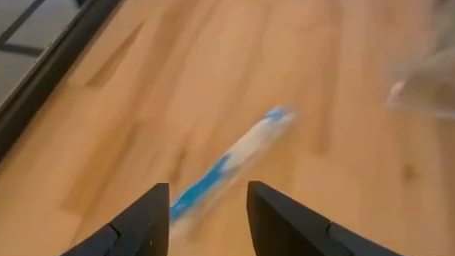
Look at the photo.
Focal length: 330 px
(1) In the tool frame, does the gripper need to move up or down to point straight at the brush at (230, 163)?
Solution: down
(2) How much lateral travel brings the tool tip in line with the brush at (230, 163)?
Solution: right 24 millimeters
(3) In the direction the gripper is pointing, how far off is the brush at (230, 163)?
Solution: approximately 115 millimeters
